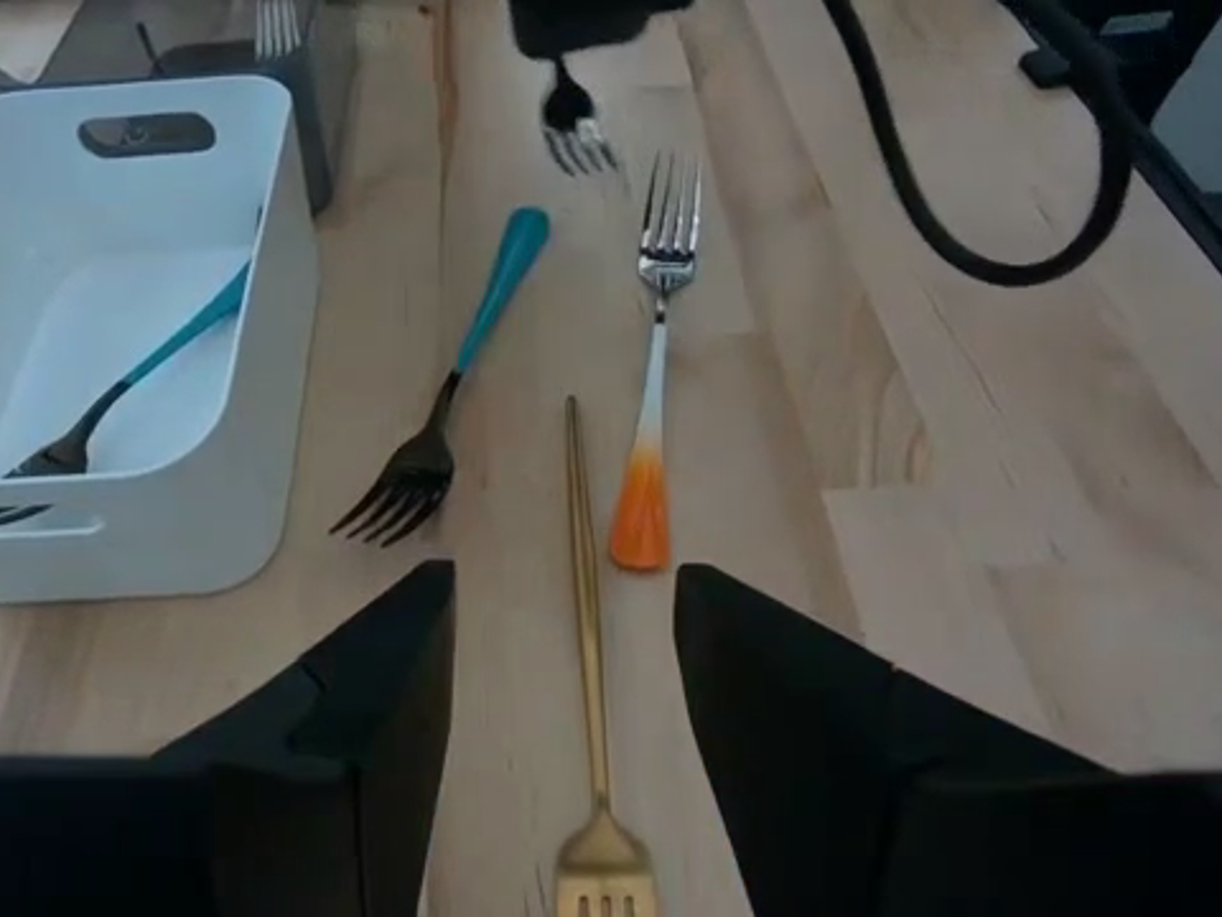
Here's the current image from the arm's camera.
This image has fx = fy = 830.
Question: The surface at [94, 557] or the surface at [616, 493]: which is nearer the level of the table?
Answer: surface at [616, 493]

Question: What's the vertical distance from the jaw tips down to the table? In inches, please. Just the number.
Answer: 6.0

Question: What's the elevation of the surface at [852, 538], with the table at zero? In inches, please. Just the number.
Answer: 0.0

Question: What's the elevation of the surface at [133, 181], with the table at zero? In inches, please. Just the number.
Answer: 1.6

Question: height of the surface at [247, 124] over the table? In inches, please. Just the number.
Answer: 2.5

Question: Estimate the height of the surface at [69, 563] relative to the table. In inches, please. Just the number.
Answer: 1.3

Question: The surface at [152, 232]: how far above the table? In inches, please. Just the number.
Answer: 0.6

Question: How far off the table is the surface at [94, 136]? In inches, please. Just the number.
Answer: 2.5

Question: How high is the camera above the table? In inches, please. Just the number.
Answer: 9.9

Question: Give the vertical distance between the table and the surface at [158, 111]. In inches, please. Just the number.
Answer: 2.8

